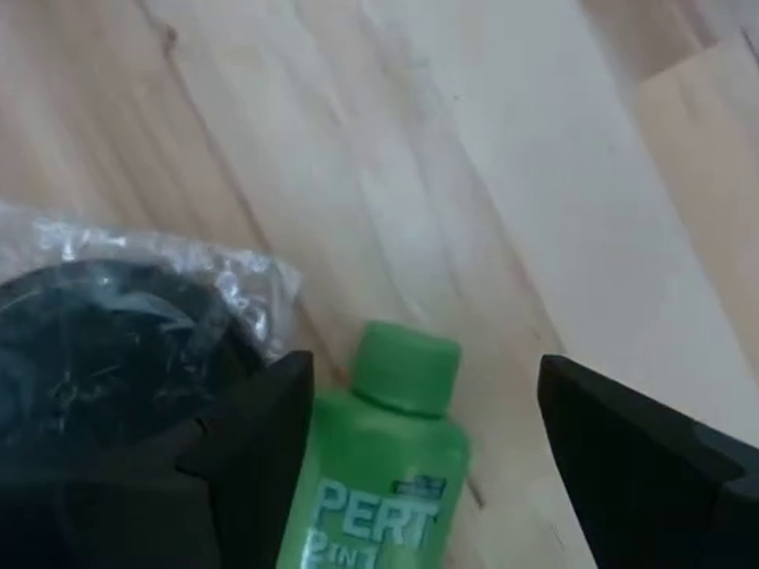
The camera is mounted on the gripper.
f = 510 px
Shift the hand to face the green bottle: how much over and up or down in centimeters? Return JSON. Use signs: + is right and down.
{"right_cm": -0.9, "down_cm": 1.3}
